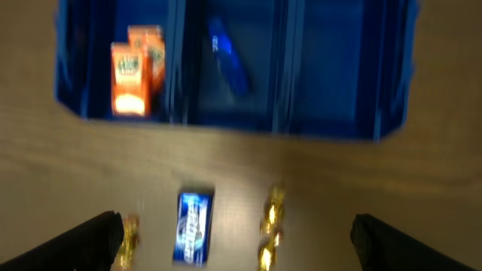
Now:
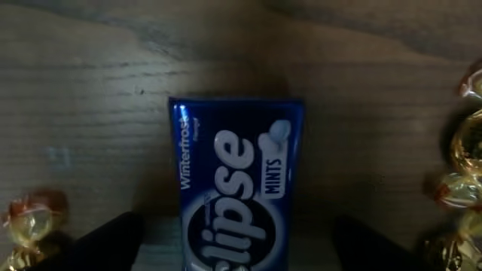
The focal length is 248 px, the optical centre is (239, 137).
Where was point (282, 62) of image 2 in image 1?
[213, 183]
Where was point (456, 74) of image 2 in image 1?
[268, 191]
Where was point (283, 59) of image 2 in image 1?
[214, 182]
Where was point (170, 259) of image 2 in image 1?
on the gripper
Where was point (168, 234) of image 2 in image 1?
on the gripper
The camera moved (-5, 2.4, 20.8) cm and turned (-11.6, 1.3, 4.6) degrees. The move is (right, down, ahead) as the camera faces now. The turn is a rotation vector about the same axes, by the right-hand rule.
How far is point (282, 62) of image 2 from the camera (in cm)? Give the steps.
Match in image 1: (213, 183)
Lens distortion: small
Corrected for the turn = (213, 183) rotated by (11.6, -1.3, -4.6) degrees = (210, 134)
Shift in x = 210 − 282 = -72 px
Pixels from centre = 210 − 239 = -29 px
Depth = (focal length × move right − pixels from centre × move ahead) ÷ shift = (248 × (-5) − (-29) × 20.8) ÷ (-72) = (-1240 − (-603.2)) ÷ (-72) = -636.8 ÷ (-72) = 8.8 cm
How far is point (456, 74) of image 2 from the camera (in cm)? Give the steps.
Match in image 1: (268, 191)
Lens distortion: small
Corrected for the turn = (268, 191) rotated by (11.6, -1.3, -4.6) degrees = (264, 138)
Shift in x = 264 − 456 = -192 px
Pixels from centre = 264 − 239 = 25 px
Depth = (focal length × move right − pixels from centre × move ahead) ÷ shift = (248 × (-5) − 25 × 20.8) ÷ (-192) = (-1240 − 520) ÷ (-192) = -1760 ÷ (-192) = 9.2 cm
